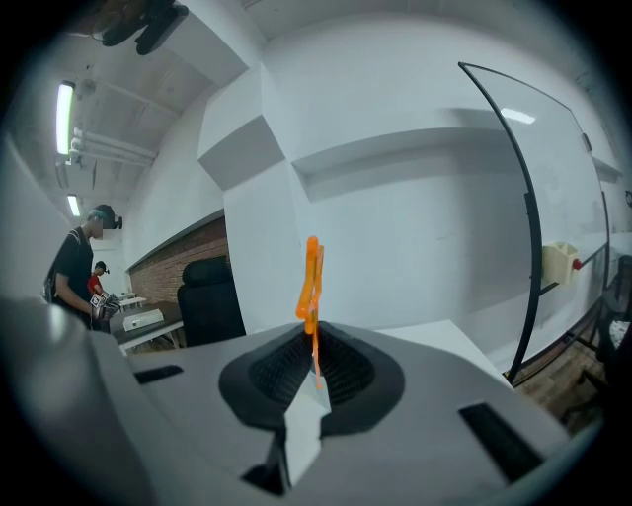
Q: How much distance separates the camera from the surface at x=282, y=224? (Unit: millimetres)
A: It's about 575 millimetres away.
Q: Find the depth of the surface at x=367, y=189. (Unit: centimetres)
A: Depth: 63.3 centimetres.
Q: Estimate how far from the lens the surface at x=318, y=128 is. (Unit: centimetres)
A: 53.1 centimetres, roughly.
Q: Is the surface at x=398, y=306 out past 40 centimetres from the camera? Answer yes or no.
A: yes
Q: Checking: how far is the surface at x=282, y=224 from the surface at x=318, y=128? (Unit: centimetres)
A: I'd say 44.1 centimetres.
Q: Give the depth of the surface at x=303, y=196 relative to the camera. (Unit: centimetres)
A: 65.7 centimetres or so.
